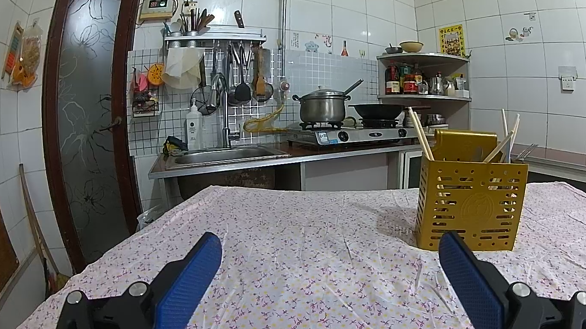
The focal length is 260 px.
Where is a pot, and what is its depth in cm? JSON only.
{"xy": [322, 105], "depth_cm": 132.3}
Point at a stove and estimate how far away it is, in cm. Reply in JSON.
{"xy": [320, 136], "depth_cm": 119.9}
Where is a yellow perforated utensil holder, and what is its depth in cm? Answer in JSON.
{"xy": [476, 199], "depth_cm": 30.9}
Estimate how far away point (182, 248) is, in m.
0.32
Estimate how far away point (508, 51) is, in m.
1.48
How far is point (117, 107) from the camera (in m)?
1.09
